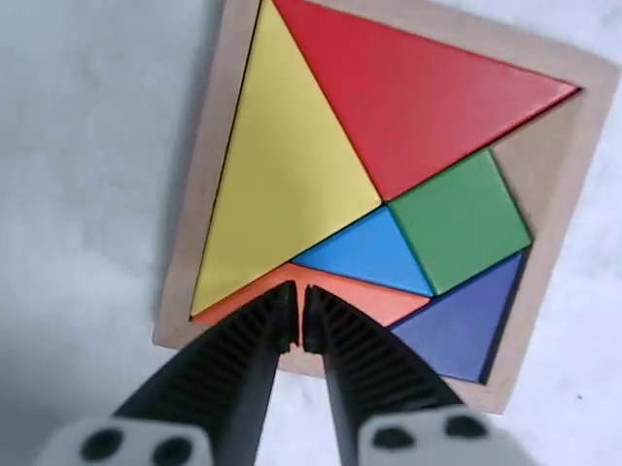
[request] which is nearer, pixel column 492, row 376 or pixel column 330, row 313
[reply] pixel column 330, row 313
[request] What's the camera depth reading for the green square at column 463, row 218?
[reply] 5.3 inches
[request] Pixel column 70, row 394 and the green square at column 463, row 218: distance?
[reply] 5.4 inches
[request] camera to pixel column 70, row 394 distance pls
[reply] 5.7 inches
